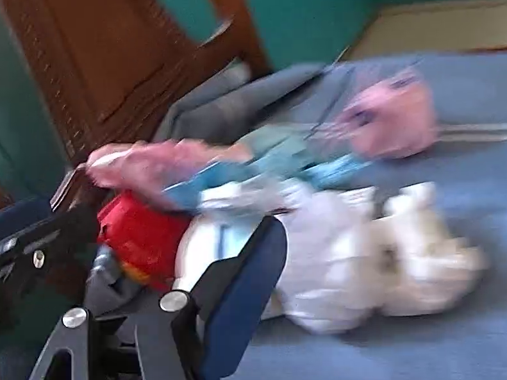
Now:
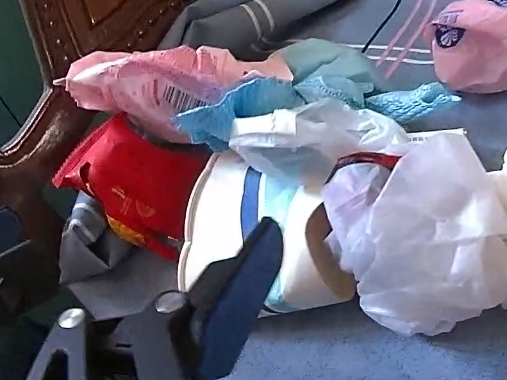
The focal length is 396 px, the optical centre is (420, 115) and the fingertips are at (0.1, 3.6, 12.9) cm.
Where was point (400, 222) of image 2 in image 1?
[301, 252]
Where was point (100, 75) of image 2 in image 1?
[111, 162]
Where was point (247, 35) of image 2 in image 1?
[223, 124]
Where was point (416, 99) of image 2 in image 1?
[336, 167]
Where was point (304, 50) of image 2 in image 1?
[259, 136]
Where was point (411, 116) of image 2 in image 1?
[334, 181]
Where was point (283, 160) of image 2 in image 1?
[239, 216]
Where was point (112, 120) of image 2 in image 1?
[122, 194]
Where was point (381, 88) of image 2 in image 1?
[319, 160]
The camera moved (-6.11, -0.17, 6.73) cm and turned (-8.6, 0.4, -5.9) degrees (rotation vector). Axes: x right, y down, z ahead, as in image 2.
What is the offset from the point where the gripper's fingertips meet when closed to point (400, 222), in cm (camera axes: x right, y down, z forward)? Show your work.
Match in image 1: (301, 252)
Lens distortion: too large to triangulate
Estimated depth ≈ 12.4 cm
Right of the camera = (x − centre x) × depth / focal length = (400 − 420) × 12.4 / 396 = -0.6 cm
Down from the camera = (y − centre y) × depth / focal length = (222 − 115) × 12.4 / 396 = 3.4 cm
Offset = (right, down, depth) − fingertips = (-0.6, 3.4, 12.4) − (0.1, 3.6, 12.9) = (-0.7, -0.2, -0.5) cm
Would closing now pinch that exact spot? yes
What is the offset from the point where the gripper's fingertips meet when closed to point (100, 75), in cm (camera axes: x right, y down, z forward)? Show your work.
Match in image 1: (111, 162)
Lens distortion: too large to triangulate
Estimated depth ≈ 15.0 cm
Right of the camera ≈ -16.2 cm
Down from the camera ≈ -2.0 cm
Offset = (right, down, depth) − fingertips = (-16.2, -2.0, 15.0) − (0.1, 3.6, 12.9) = (-16.3, -5.6, 2.1) cm
Would closing now pinch that exact spot? no
